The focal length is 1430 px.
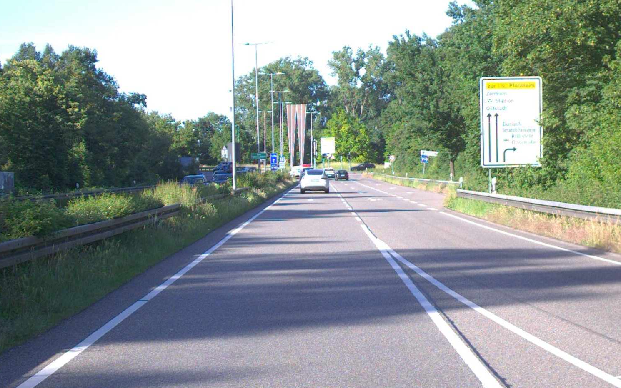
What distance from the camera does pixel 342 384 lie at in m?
10.6

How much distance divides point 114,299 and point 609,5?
32.1 m

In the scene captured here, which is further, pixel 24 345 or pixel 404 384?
pixel 24 345

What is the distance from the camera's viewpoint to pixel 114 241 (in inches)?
958

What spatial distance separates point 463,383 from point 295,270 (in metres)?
12.0

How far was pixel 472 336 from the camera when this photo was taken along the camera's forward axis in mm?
13990

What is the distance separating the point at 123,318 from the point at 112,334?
143 centimetres

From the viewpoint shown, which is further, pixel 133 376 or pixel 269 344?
pixel 269 344

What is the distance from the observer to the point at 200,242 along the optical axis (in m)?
30.8

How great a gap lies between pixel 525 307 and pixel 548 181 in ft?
87.5

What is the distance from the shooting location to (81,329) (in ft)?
46.9

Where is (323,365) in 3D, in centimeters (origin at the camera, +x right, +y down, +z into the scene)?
(10, 138, 1156)

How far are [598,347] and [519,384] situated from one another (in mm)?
2647

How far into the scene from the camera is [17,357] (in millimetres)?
12407

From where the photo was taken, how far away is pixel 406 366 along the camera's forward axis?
1179 cm

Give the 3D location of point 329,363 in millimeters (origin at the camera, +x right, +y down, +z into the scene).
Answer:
(154, 1393, 11830)

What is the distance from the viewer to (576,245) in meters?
30.4

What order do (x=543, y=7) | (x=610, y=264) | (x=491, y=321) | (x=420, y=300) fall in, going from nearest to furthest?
(x=491, y=321), (x=420, y=300), (x=610, y=264), (x=543, y=7)

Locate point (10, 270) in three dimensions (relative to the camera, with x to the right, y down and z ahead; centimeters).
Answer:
(-340, 86, 1621)

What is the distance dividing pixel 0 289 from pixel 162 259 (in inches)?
328

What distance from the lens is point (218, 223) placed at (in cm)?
3726

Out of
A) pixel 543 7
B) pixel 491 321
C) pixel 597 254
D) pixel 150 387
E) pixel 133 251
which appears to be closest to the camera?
pixel 150 387
